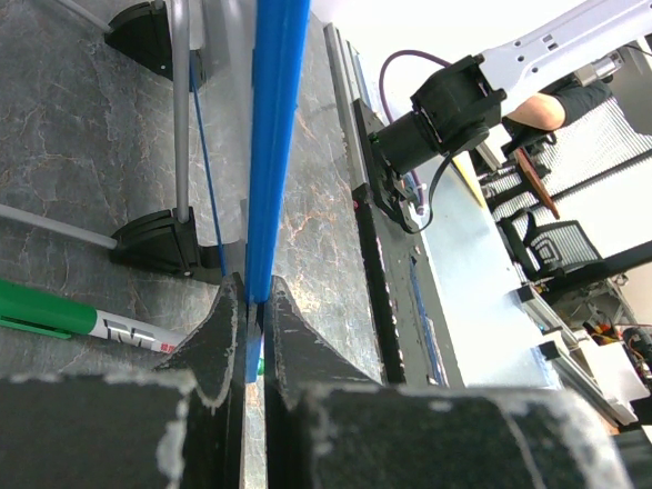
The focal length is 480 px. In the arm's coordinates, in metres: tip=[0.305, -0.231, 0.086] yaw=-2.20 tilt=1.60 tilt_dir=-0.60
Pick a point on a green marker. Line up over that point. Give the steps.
Green marker: at (19, 308)
Spot straight below the gripper: (117, 369)
Error right in the picture ≈ -0.046 m
Error up in the picture ≈ 0.004 m
Picture right, in the arm's axes = (cos(yaw), sin(yaw)) = (cos(-2.20), sin(-2.20)) = (-0.589, -0.808)
Picture up, in the arm's axes = (-sin(yaw), cos(yaw)) = (0.808, -0.589)
Move = error right × picture right + error up × picture up = -0.046 × (-0.589, -0.808) + 0.004 × (0.808, -0.589) = (0.030, 0.035) m
New position = tip + move = (0.305, -0.231) + (0.030, 0.035) = (0.335, -0.196) m
Distance to move = √(0.030² + 0.035²) = 0.046 m
Lined up to begin with (within 0.02 m)? 0.046 ≥ 0.02, so no
